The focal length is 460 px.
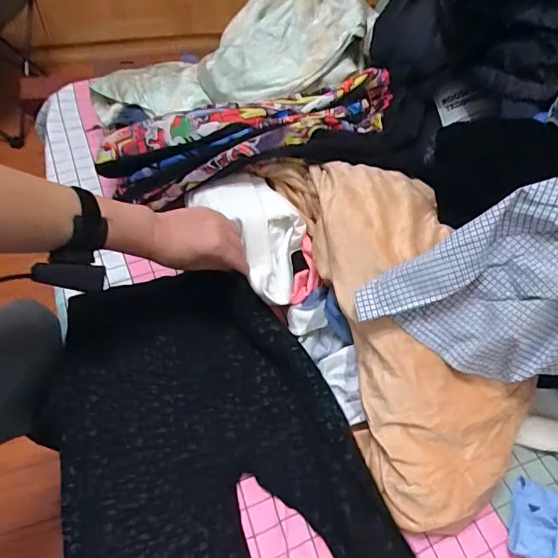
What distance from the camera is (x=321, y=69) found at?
2.342 feet

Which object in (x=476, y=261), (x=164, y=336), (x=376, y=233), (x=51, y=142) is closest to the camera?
(x=476, y=261)

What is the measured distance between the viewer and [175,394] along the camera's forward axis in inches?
22.70

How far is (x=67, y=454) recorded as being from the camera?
1.767 ft

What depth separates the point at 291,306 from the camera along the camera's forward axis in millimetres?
627

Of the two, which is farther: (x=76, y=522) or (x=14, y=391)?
(x=14, y=391)

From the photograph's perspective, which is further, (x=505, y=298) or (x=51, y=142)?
(x=51, y=142)

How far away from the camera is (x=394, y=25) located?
72.8 cm

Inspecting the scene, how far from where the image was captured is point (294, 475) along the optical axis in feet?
1.725

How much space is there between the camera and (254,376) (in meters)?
0.597

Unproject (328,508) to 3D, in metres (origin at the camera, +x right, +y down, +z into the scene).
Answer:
(0.054, 0.249, 0.506)

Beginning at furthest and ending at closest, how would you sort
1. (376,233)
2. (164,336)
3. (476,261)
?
(164,336)
(376,233)
(476,261)

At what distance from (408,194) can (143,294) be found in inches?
15.09

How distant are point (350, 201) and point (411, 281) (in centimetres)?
13.9

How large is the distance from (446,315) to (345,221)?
16.6 centimetres

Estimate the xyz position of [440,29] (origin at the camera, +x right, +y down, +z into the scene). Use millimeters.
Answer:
(222, -343, 631)

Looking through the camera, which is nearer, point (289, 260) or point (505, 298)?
point (505, 298)

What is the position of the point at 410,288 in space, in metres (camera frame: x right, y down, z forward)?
(0.144, 0.010, 0.504)

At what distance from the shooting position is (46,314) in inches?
24.18

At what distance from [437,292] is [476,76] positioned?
0.362 meters

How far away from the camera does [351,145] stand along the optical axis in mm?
634

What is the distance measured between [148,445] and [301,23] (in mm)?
663

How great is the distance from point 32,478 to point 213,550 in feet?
2.200
